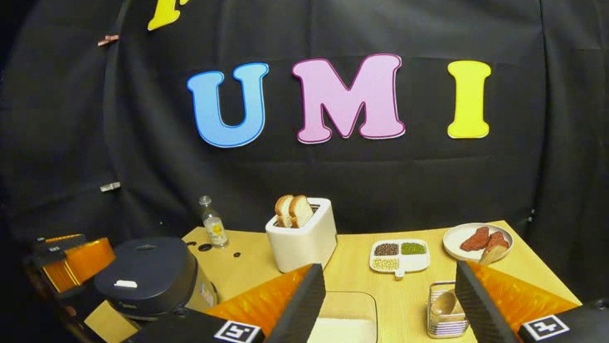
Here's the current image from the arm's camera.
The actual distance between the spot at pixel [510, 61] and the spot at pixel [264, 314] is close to 110.7 centimeters.
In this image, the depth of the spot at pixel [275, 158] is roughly 93.2 centimeters.
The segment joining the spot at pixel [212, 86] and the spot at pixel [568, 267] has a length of 160.4 centimeters.
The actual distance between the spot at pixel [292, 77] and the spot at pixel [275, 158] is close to 31.4 centimeters.
